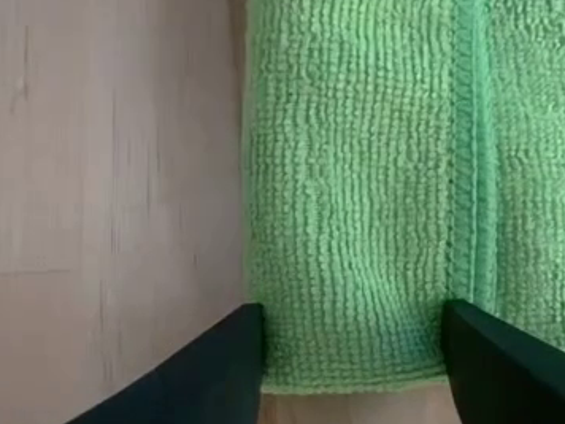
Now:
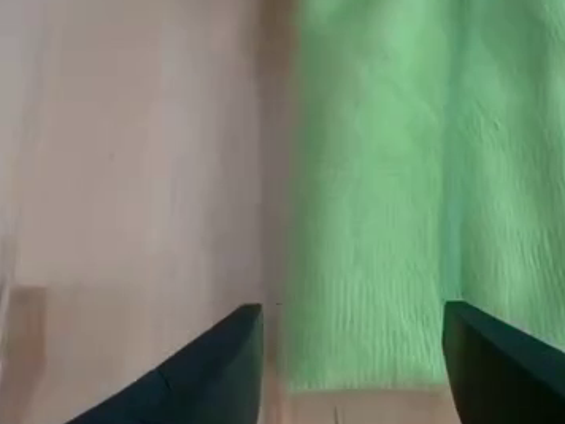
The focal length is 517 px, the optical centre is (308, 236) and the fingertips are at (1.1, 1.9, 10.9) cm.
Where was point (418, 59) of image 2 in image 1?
out of view
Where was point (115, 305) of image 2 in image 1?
[38, 296]
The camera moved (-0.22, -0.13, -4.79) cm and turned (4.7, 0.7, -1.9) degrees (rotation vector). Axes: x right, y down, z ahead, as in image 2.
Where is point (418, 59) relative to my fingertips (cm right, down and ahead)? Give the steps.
Same point in image 1: out of view, so can't triangulate
Depth by eye ≈ 17.8 cm
Right of the camera = (x - centre x) × depth / focal length = (418 - 308) × 17.8 / 517 = 3.8 cm
Down from the camera = (y - centre y) × depth / focal length = (59 - 236) × 17.8 / 517 = -6.1 cm
From the fingertips = (right, down, depth) - fingertips = (3.8, -6.1, 17.8) - (1.1, 1.9, 10.9) = (2.7, -8.0, 6.9) cm
Would closing now pinch that exact spot? no
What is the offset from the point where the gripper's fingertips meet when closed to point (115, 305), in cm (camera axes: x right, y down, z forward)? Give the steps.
Same point in image 1: (38, 296)
Lens distortion: small
Without the rotation = (38, 296) rotated by (-4.7, -0.7, 1.9) degrees = (24, 331)
Shift in x = 24 - 115 = -91 px
Pixels from centre = 24 - 308 = -284 px
Depth = (focal length × move right - pixels from centre × move ahead) / shift = (517 × (-0.22) - (-284) × (-4.79)) / (-91) = (-113.74 - 1360.36) / (-91) = -1474.1 / (-91) = 16.2 cm
Right of the camera = (x - centre x) × depth / focal length = (115 - 308) × 16.2 / 517 = -6.0 cm
Down from the camera = (y - centre y) × depth / focal length = (305 - 236) × 16.2 / 517 = 2.2 cm
From the fingertips = (right, down, depth) - fingertips = (-6.0, 2.2, 16.2) - (1.1, 1.9, 10.9) = (-7.1, 0.3, 5.3) cm
Would closing now pinch that exact spot? no
